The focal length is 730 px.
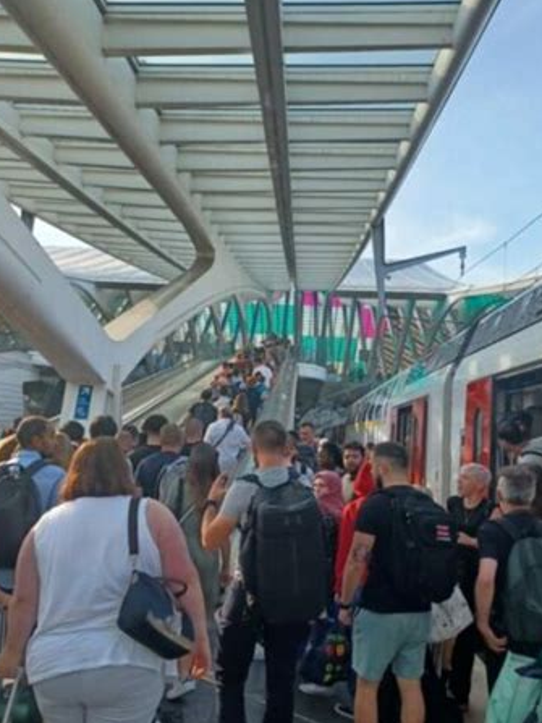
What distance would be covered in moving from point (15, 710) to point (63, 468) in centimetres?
164

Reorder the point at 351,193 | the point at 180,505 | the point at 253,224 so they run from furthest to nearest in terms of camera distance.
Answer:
the point at 253,224
the point at 351,193
the point at 180,505

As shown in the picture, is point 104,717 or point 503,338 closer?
point 104,717

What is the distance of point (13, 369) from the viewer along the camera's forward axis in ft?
106

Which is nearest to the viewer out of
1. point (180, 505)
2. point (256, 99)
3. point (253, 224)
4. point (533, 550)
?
point (533, 550)

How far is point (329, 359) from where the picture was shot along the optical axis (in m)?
64.2

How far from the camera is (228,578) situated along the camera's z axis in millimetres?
5059

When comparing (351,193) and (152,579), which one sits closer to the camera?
(152,579)

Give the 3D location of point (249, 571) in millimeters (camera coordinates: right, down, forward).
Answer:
(-98, 980, 3351)

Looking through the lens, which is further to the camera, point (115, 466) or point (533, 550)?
point (533, 550)

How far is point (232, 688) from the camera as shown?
137 inches

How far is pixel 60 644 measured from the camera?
2.46m

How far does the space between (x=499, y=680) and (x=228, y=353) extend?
41254 mm

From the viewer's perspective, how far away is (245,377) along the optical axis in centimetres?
1829

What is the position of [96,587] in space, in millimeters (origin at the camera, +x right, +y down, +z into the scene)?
(-614, 795, 2513)

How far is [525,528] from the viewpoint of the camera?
11.9 ft

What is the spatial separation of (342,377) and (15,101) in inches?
1734

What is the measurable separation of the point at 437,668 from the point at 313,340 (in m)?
59.7

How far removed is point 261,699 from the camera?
461 centimetres

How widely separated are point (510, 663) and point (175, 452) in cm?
297

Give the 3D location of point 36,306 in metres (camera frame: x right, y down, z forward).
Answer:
(-4.27, -0.99, 13.37)

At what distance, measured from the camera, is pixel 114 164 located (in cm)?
1854

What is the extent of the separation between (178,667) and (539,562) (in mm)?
1793
